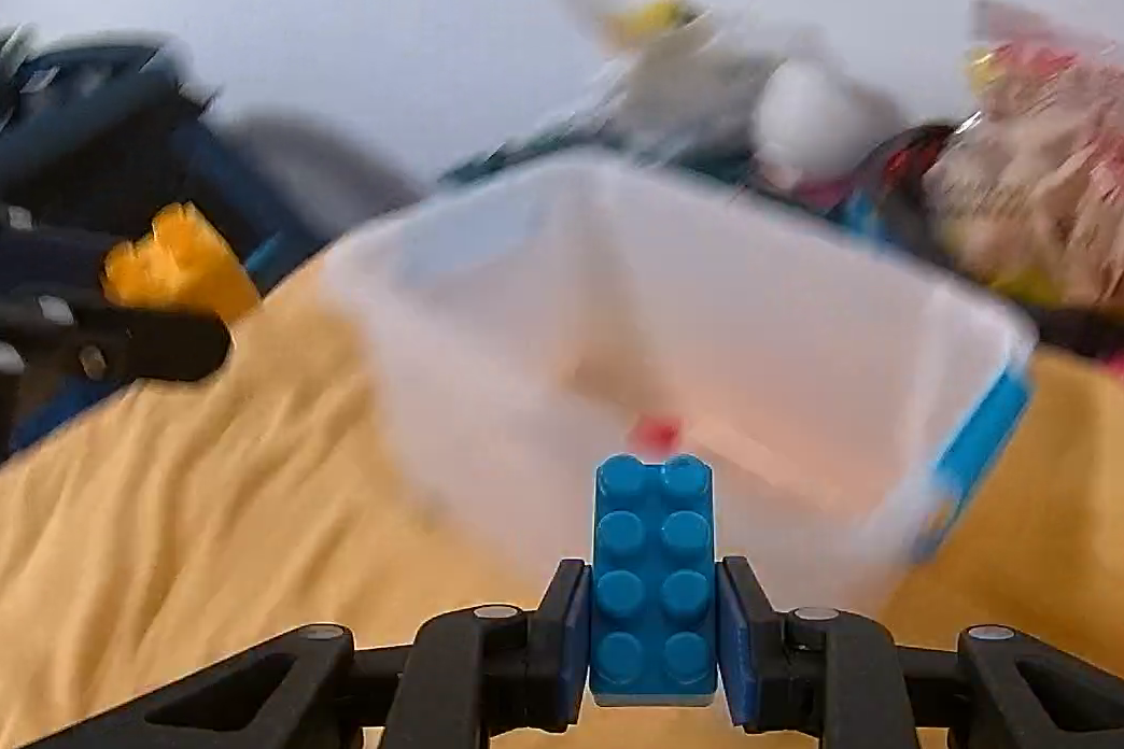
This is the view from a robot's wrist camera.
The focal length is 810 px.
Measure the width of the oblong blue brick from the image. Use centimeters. Approximately 2.0 cm.
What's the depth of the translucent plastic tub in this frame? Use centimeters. Depth: 45.1 cm.
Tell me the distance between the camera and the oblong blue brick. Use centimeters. About 13.3 cm from the camera.
